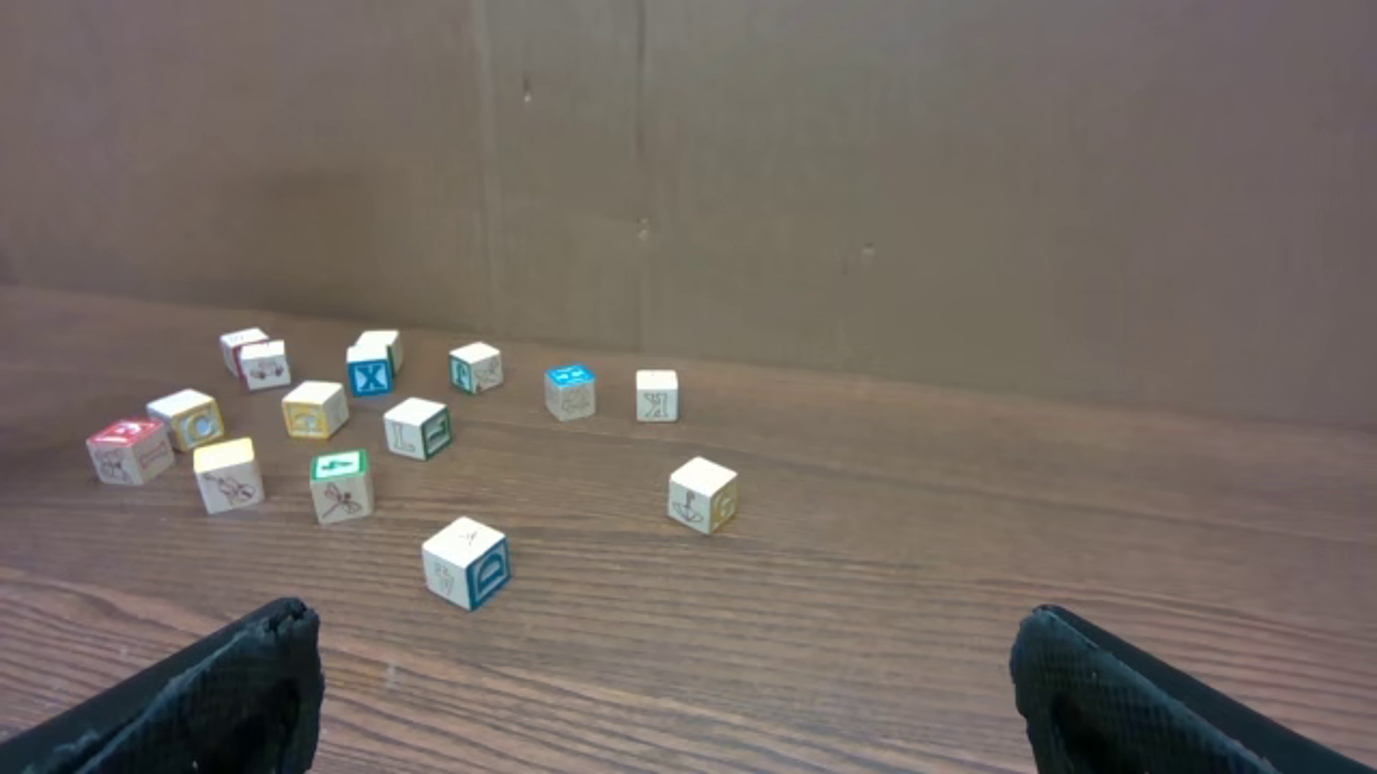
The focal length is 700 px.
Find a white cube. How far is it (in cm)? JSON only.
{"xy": [700, 482], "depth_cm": 40.6}
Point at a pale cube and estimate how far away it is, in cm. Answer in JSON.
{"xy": [341, 480], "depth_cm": 40.1}
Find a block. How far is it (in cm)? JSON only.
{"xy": [465, 557], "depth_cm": 34.1}
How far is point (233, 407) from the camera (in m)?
0.53
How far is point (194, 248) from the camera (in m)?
0.73
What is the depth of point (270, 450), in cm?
48.1
